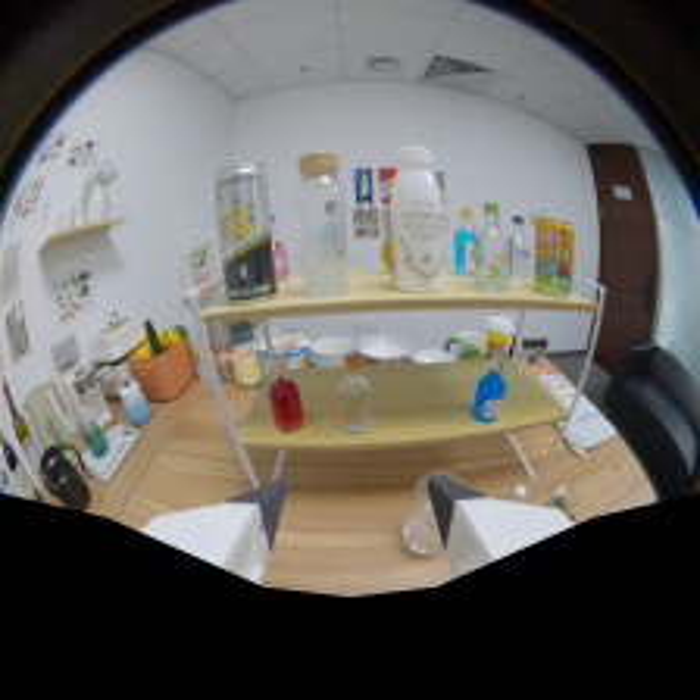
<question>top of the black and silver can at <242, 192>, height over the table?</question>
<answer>0.460 m</answer>
